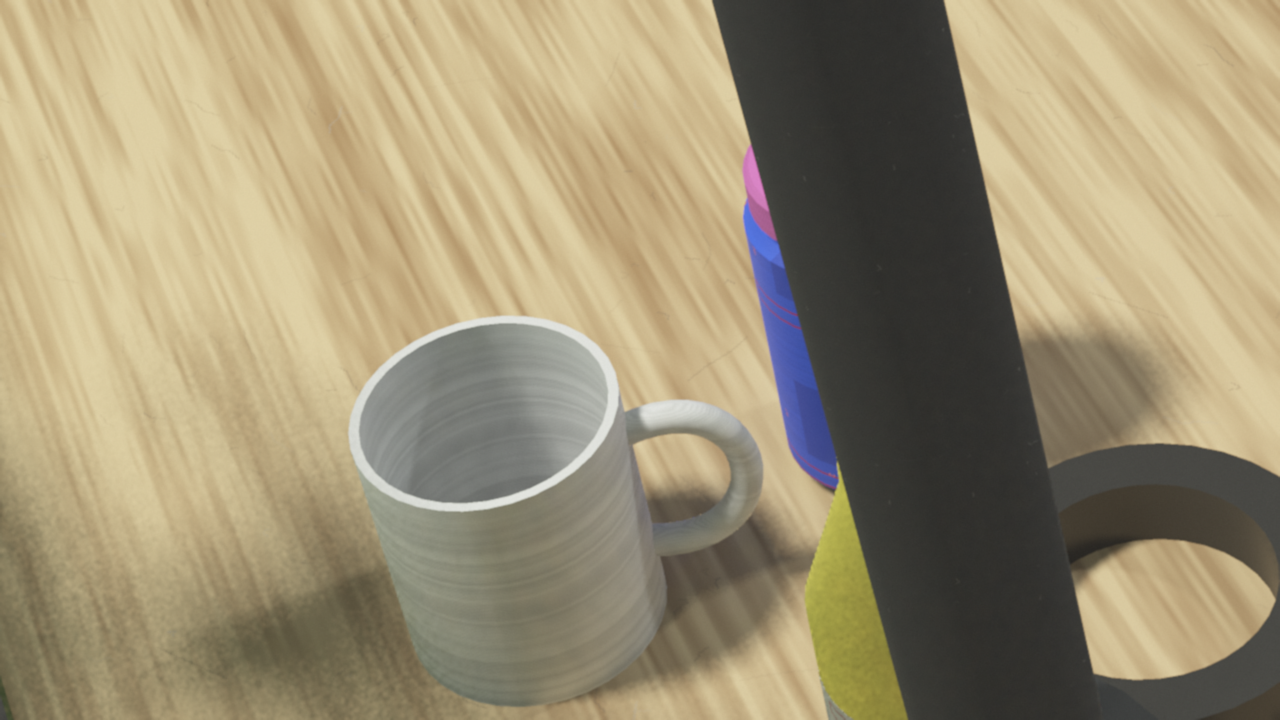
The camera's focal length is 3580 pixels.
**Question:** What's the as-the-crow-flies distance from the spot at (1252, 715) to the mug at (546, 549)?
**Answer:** Around 205 millimeters.

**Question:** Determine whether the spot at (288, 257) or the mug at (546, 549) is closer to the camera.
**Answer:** I'd say the mug at (546, 549).

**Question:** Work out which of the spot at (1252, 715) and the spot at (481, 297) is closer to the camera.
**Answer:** The spot at (1252, 715), it seems.

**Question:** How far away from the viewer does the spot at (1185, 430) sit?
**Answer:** It's about 1108 millimeters away.

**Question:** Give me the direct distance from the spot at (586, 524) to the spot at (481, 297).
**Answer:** I'd say 192 millimeters.

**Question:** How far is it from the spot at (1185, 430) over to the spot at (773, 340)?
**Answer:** ~134 millimeters

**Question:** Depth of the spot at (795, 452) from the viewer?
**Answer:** Roughly 1114 millimeters.

